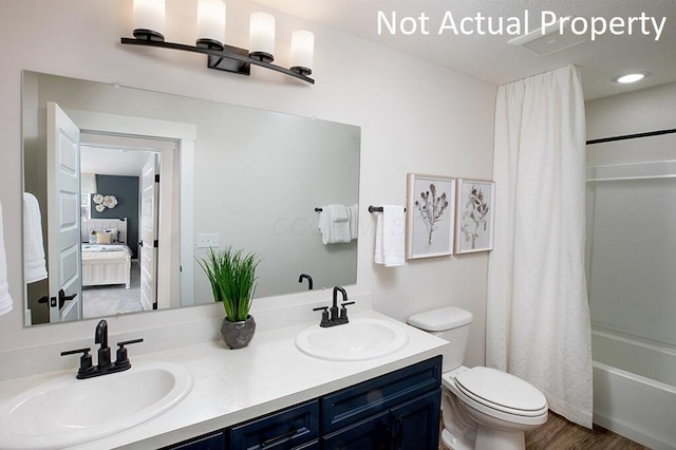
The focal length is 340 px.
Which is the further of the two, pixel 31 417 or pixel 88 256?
pixel 88 256

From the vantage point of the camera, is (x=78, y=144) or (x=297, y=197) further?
(x=297, y=197)

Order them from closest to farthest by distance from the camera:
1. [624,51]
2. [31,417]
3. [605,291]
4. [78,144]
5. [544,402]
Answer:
1. [31,417]
2. [78,144]
3. [544,402]
4. [624,51]
5. [605,291]

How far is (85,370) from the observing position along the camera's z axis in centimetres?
112

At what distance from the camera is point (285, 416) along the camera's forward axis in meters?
1.08

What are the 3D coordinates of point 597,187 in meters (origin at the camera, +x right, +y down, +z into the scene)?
(2.20, -0.32, 2.87)

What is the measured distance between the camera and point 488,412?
167cm

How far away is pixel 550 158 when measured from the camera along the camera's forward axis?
2.22 m

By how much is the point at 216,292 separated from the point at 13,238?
0.70 m

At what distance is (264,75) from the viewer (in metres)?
1.57

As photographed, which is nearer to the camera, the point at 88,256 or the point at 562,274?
the point at 88,256

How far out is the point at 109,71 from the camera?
1251 mm

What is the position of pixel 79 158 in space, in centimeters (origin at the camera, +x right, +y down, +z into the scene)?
(-95, -24, 124)

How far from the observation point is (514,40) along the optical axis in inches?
72.9

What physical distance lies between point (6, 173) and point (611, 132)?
150 inches

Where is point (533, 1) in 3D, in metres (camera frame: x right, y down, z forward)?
(0.87, -1.00, 1.51)

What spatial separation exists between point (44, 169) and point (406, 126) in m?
1.74

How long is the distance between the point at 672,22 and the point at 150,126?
2.47 metres

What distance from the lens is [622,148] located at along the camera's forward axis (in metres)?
2.72

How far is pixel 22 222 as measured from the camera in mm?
1138

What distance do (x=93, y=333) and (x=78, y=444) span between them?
1.74 feet

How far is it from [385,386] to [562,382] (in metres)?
1.60

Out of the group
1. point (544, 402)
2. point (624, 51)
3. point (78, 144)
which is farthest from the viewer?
point (624, 51)
